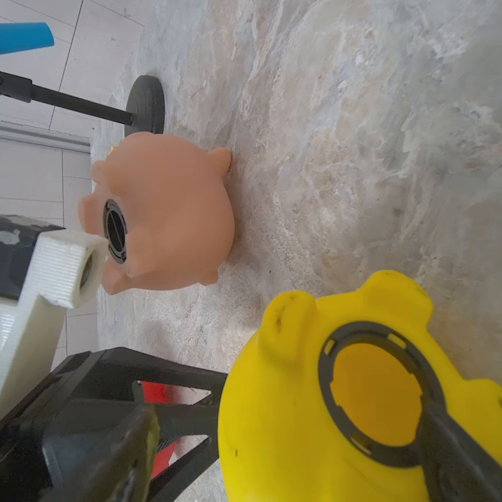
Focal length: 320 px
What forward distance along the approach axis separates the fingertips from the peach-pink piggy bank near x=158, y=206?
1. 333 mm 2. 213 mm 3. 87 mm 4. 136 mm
4.
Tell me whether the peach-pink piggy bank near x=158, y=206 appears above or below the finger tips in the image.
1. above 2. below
1.
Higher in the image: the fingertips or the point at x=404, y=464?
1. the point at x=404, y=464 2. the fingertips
2.
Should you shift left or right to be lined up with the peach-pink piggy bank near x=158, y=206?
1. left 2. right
1.
